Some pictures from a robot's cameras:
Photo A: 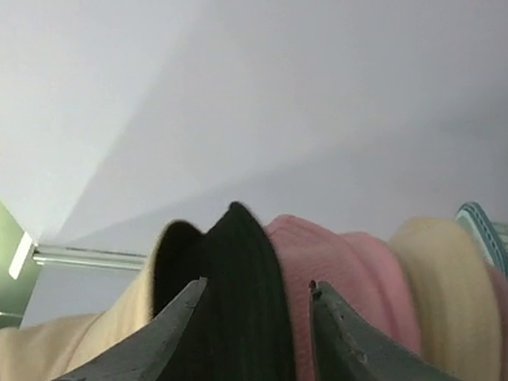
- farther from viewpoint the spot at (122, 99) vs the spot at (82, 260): spot at (82, 260)
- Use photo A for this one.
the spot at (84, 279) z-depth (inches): 43.1
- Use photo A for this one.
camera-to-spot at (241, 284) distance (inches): 7.2
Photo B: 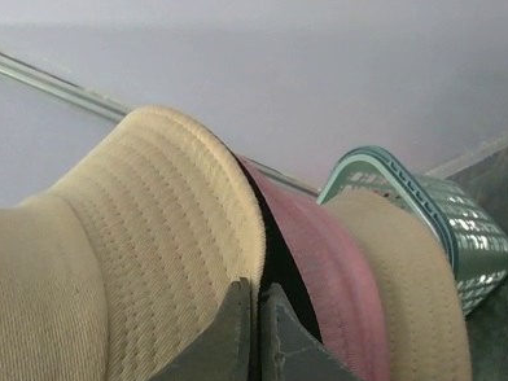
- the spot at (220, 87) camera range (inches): 32.3
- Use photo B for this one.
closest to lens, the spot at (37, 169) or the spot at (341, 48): spot at (341, 48)
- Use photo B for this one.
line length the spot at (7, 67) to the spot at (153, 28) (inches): 15.1
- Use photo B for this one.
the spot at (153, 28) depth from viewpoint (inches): 29.1
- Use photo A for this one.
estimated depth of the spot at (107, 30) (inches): 24.2
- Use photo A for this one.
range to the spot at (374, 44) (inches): 22.7
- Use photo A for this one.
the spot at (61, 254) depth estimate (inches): 43.5
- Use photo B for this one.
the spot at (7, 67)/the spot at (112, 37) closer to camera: spot at (112, 37)
